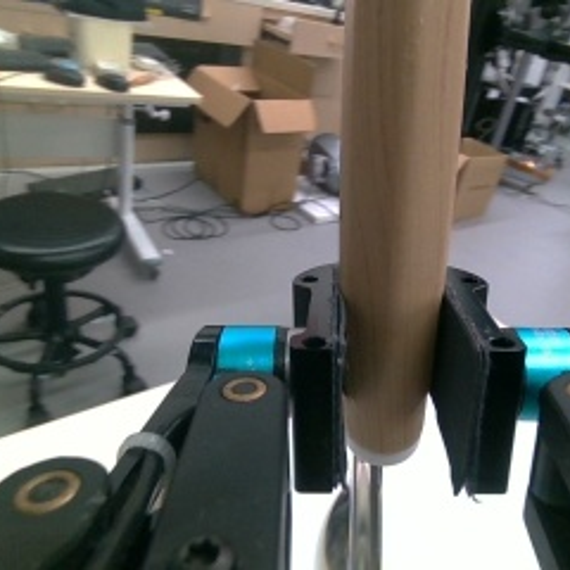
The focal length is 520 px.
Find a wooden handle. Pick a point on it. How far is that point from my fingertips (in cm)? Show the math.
Where the fingertips would meet: pixel (378, 318), depth ≈ 11.4 cm
Wooden handle: pixel (407, 34), depth ≈ 7.7 cm
Forward = object depth - fingertip depth = 7.7 - 11.4 = -3.7 cm
Right of the fingertips ≈ 0.1 cm
Down from the fingertips ≈ -4.5 cm
Distance = √(forward² + right² + down²) = √((-3.7)² + 0.1² + (-4.5)²) = 5.8 cm
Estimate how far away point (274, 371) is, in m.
0.081
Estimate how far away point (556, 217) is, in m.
3.195
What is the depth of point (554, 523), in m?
0.074
